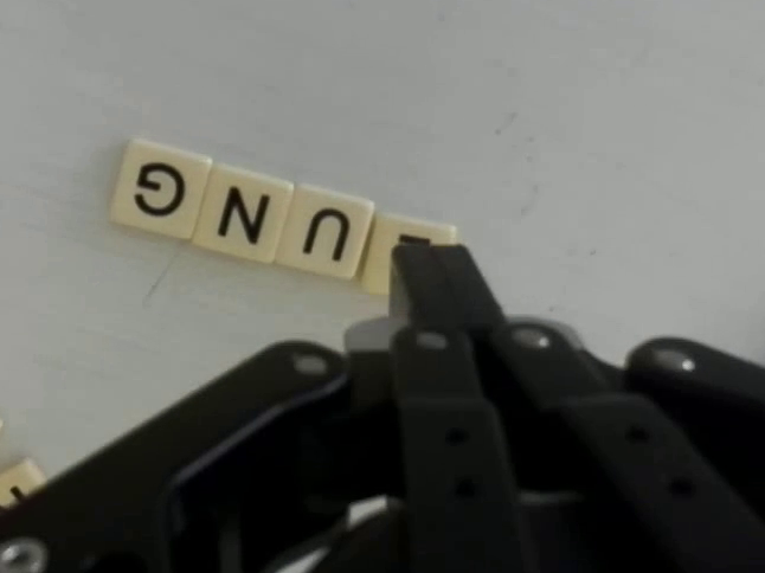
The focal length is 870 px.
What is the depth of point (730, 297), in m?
0.21
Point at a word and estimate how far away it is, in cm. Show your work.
Position in the image: (261, 218)
Endpoints: (273, 261), (293, 185)
Apparent size = √((293 - 273)² + (261 - 185)²) = 79 px
Real size ≈ 1.8 cm
Depth = focal length · real size / apparent size = 870 · 1.8 / 79 = 19.8 cm
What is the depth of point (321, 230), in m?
0.19
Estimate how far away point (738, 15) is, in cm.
19.9
